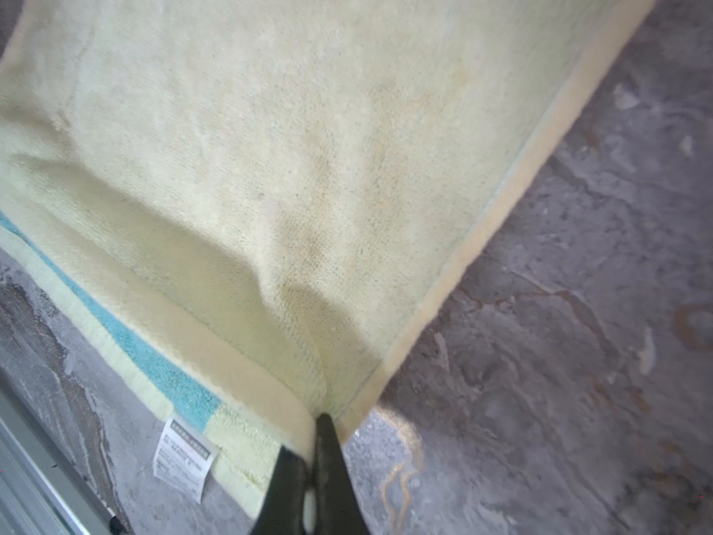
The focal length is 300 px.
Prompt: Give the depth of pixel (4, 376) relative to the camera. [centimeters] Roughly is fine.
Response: Maybe 19 centimeters.

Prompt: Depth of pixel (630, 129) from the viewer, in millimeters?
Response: Roughly 97 millimeters.

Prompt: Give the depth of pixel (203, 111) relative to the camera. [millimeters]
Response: Its depth is about 111 millimeters.

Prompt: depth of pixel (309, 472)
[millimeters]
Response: 72 millimeters from the camera.

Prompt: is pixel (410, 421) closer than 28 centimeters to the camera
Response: yes

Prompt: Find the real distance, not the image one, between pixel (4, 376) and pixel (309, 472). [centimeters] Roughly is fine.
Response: 29 centimeters

